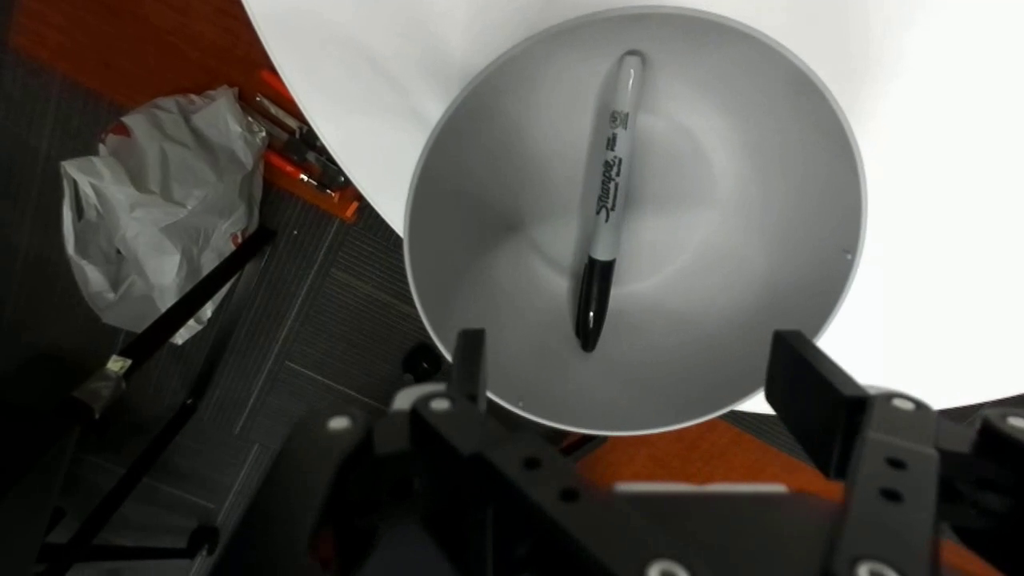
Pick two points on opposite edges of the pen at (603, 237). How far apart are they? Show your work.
Physical size ≈ 13.1 cm
Endpoints: (585, 350), (635, 52)
Size in the image = sqrt((635 - 585)^2 + (350 - 52)^2) = 302 px
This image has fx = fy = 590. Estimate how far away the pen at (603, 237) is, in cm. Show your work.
Distance = focal length * physical size / size in the image = 590 * 13.1 / 302 = 25.6 cm
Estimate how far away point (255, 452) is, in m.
1.367
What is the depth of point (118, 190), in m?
0.754
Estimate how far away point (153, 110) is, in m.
0.870
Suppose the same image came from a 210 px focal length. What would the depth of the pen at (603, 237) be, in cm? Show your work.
Distance = focal length * physical size / size in the image = 210 * 13.1 / 302 = 9.1 cm
